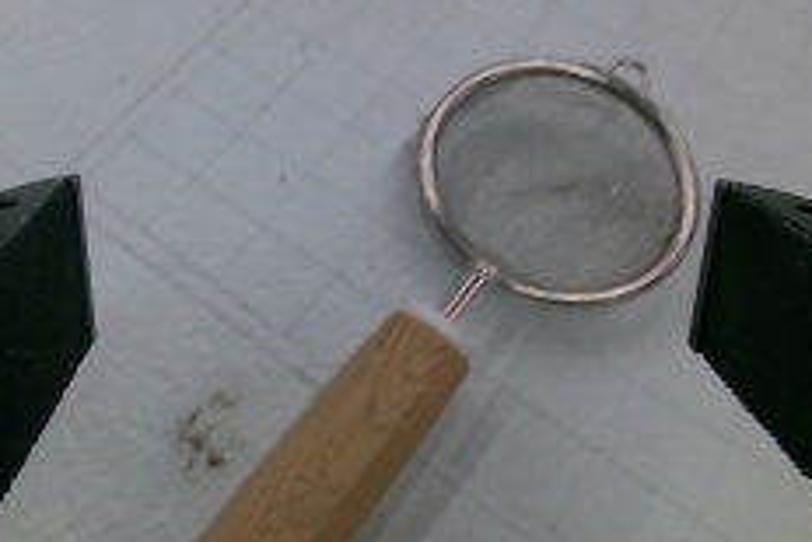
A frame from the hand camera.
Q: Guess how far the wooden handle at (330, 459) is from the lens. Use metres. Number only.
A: 0.150
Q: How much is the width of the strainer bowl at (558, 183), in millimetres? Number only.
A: 75
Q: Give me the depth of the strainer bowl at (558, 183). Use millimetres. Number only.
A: 208
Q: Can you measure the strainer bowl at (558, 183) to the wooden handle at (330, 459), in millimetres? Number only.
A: 102
